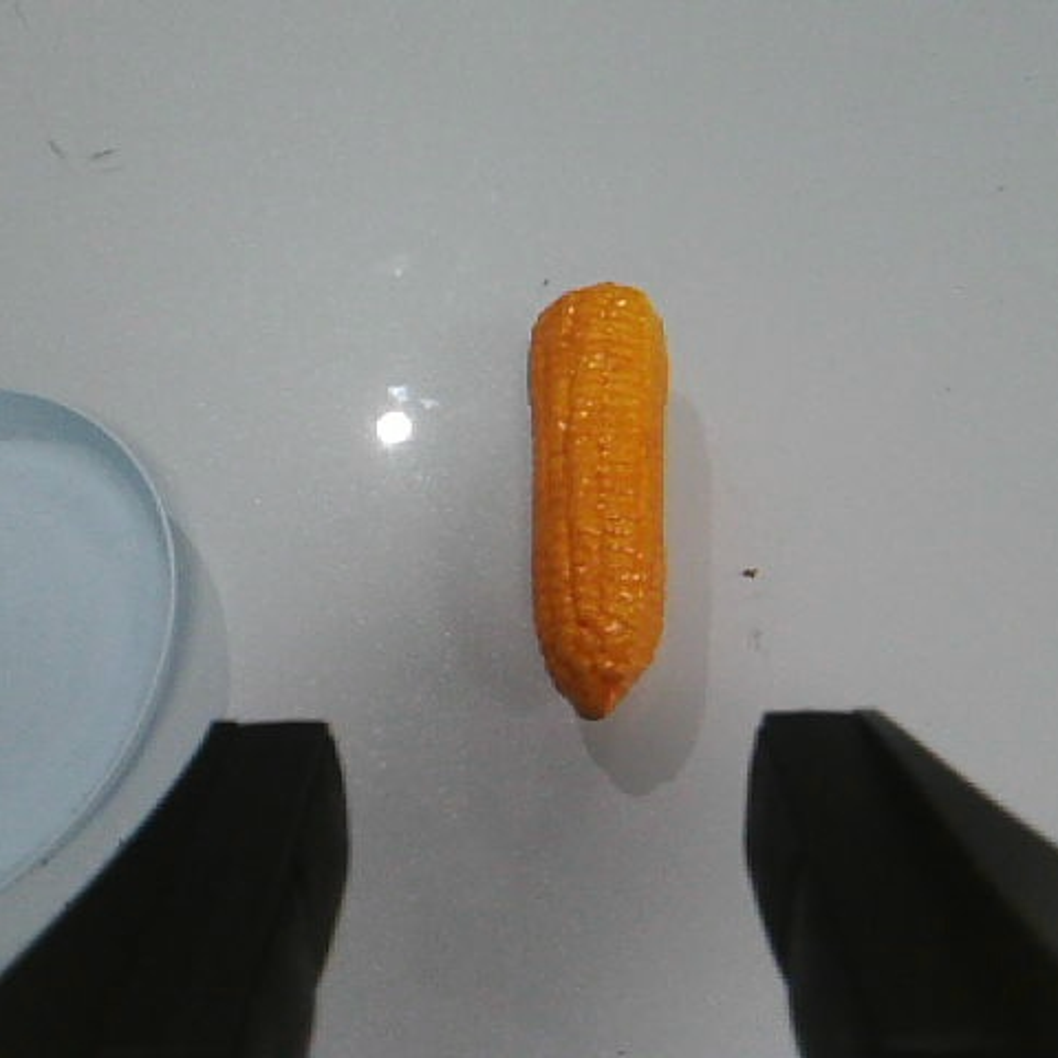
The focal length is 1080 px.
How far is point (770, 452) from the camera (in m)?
0.355
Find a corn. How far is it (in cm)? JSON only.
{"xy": [598, 340], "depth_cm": 32.7}
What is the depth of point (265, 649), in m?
0.350
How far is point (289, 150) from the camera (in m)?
0.440
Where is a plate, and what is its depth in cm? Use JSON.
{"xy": [1, 574], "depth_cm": 37.3}
